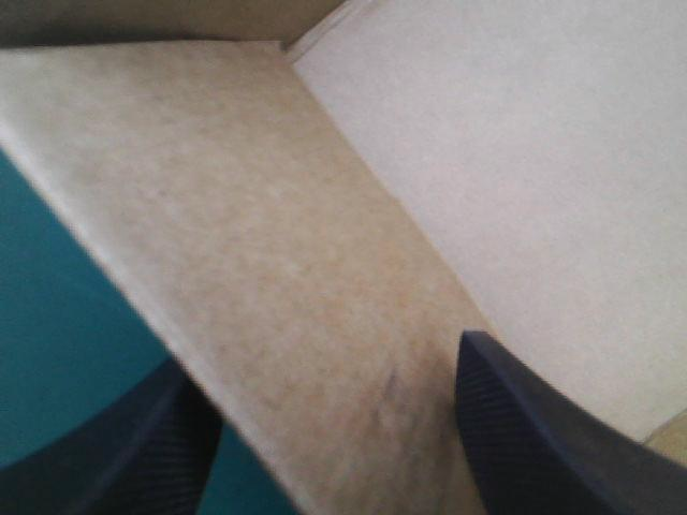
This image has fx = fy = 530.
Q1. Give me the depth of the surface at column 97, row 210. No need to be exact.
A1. Depth: 8 centimeters.

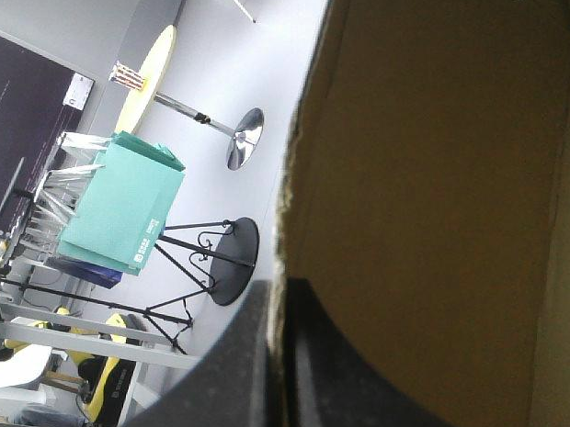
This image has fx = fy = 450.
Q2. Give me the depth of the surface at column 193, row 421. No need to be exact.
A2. Depth: 6 centimeters.

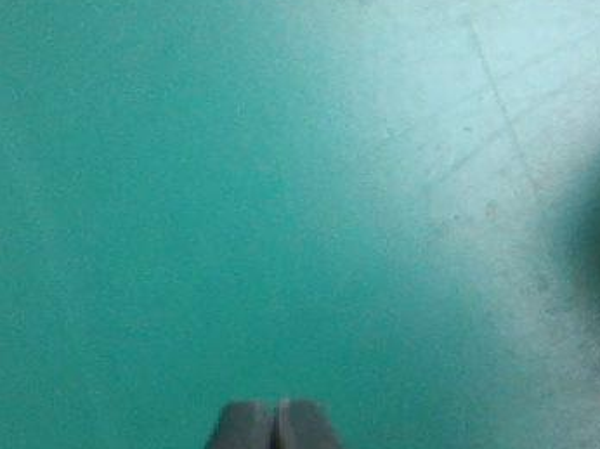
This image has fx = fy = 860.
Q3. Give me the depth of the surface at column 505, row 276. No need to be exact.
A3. Depth: 26 centimeters.

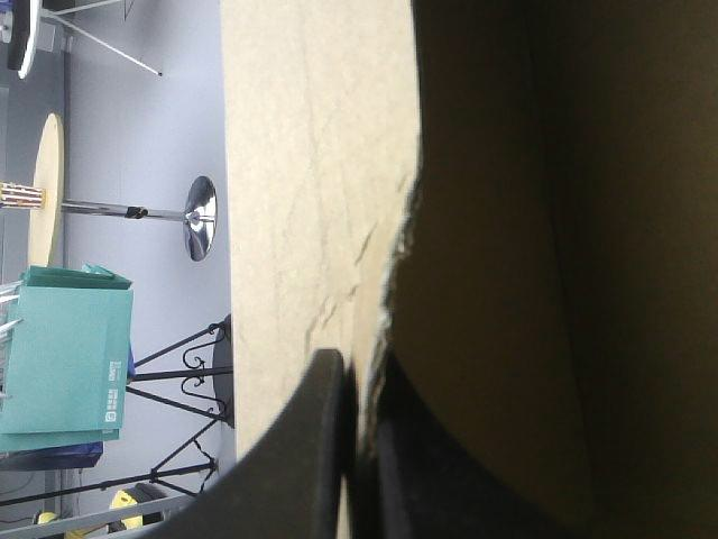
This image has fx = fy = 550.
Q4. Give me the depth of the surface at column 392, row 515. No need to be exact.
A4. Depth: 6 centimeters.

